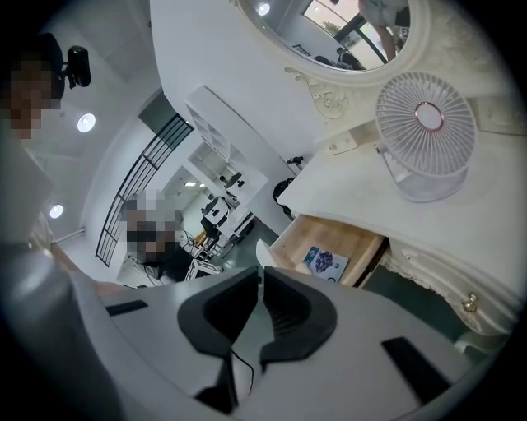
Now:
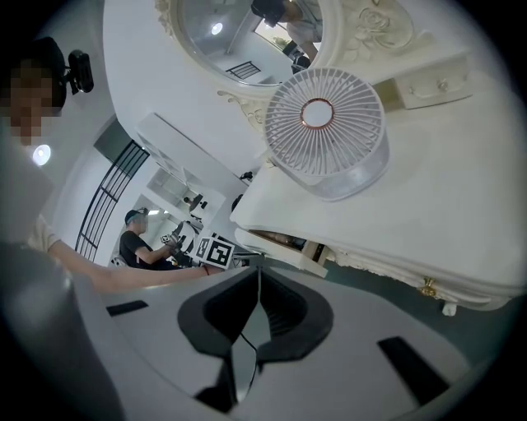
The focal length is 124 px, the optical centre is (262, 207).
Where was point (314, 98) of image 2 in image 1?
[425, 101]
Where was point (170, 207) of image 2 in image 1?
[207, 181]
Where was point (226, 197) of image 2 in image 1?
[268, 179]
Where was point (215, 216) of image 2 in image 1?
[254, 196]
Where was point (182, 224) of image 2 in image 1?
[217, 198]
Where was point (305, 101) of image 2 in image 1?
[417, 102]
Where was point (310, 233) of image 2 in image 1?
[389, 229]
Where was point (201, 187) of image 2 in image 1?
[243, 166]
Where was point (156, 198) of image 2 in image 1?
[195, 171]
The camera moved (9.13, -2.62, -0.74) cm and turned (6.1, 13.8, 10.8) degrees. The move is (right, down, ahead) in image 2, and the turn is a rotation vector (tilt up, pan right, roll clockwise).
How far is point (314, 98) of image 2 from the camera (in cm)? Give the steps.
Same point in image 1: (425, 101)
Lens distortion: too large to triangulate
Depth by eye ≈ 11.1 cm
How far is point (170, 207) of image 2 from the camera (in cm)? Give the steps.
Same point in image 1: (207, 181)
Lens distortion: too large to triangulate
Depth by eye ≈ 296.1 cm
